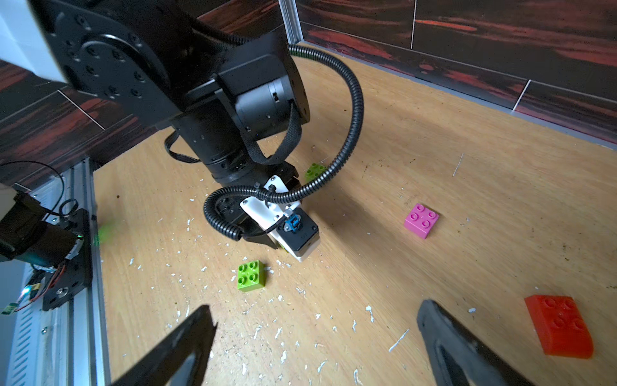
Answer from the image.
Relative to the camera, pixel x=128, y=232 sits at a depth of 42.0 cm.
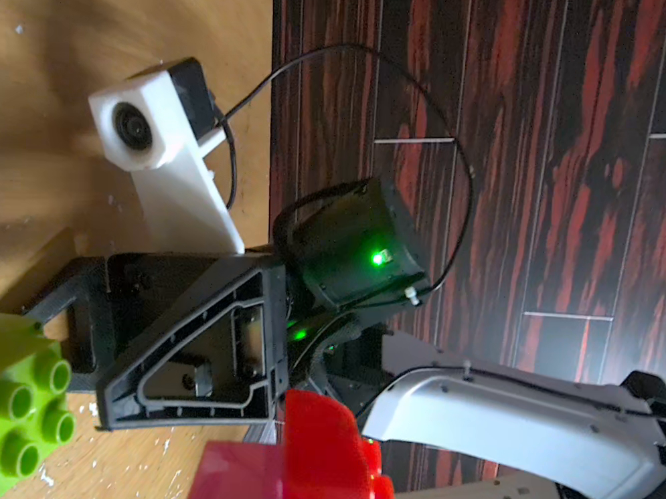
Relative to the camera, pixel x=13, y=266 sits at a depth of 17.0 cm.
